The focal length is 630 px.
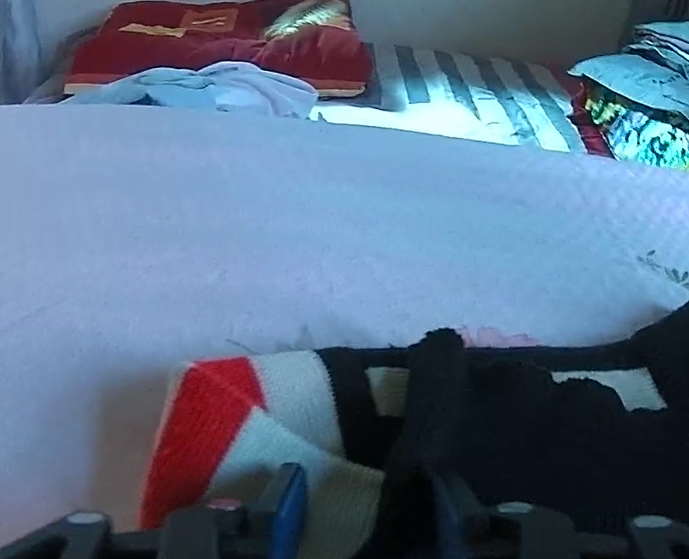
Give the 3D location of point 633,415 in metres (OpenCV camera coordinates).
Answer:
(0.103, 0.047, 0.203)

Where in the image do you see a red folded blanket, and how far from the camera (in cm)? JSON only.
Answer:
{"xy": [217, 41], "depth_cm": 128.0}

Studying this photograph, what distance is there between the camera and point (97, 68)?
3.789 feet

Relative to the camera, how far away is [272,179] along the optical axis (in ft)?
1.081

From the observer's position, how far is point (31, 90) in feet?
5.180

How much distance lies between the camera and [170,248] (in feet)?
0.897

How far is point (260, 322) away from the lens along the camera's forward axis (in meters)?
0.240

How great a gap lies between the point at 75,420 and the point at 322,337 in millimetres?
95

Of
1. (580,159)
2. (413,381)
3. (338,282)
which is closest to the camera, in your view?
(413,381)

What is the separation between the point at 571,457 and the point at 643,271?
149mm

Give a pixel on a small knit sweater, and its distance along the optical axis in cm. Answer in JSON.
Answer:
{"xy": [683, 435], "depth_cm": 19.3}

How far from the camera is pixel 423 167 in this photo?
1.170ft

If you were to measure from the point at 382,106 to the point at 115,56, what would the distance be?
0.559m

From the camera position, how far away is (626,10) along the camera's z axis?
1.613 meters

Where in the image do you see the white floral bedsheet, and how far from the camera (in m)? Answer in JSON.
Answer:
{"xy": [133, 265], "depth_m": 0.262}

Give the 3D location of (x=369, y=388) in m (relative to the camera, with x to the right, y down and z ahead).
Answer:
(0.008, 0.035, 0.200)

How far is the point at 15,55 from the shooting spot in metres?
1.523

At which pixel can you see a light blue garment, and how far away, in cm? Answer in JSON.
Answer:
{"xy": [209, 87], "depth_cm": 70.3}

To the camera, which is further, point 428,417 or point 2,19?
point 2,19

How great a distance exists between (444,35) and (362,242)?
1.555m

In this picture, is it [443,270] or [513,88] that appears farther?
[513,88]

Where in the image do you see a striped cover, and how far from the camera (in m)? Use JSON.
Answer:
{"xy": [471, 95], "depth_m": 1.361}
